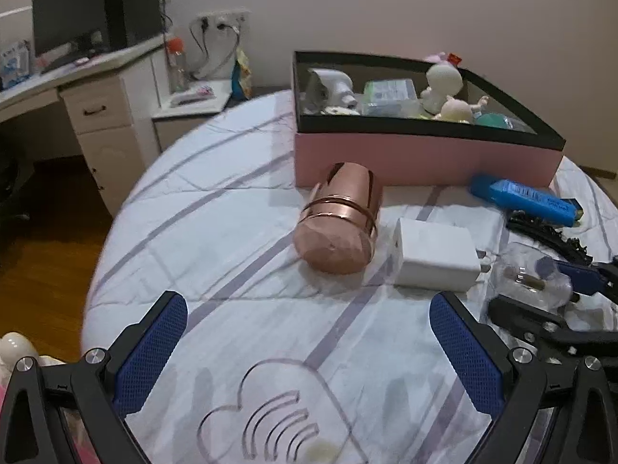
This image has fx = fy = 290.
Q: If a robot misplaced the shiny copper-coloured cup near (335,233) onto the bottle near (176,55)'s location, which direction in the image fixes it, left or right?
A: right
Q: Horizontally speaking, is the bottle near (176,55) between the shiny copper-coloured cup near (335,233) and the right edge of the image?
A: no
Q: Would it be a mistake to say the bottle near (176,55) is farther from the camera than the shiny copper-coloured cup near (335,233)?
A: no
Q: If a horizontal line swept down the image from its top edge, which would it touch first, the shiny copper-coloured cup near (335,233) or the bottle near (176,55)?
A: the bottle
